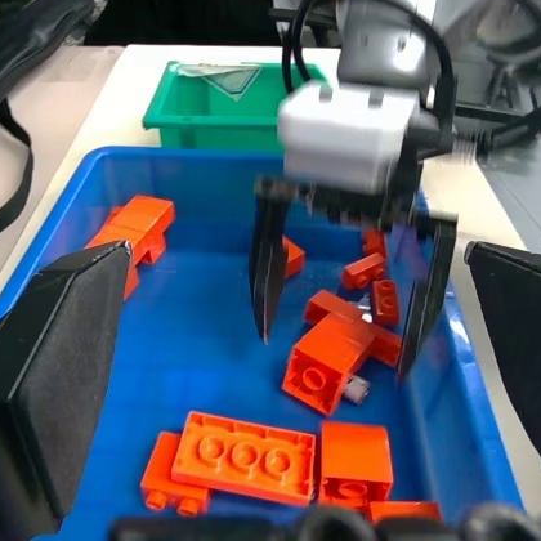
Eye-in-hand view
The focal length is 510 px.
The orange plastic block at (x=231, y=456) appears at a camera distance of 0.22 meters.
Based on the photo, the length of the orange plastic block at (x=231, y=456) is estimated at 0.06 meters.
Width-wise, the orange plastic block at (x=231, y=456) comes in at 0.03 meters.
